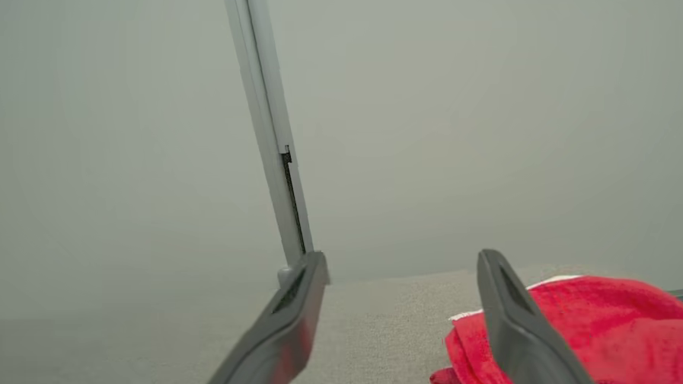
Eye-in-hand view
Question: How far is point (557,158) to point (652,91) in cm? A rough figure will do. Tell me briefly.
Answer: Looks like 21 centimeters.

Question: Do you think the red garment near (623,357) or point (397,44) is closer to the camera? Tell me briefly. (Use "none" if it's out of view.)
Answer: Going with the red garment near (623,357).

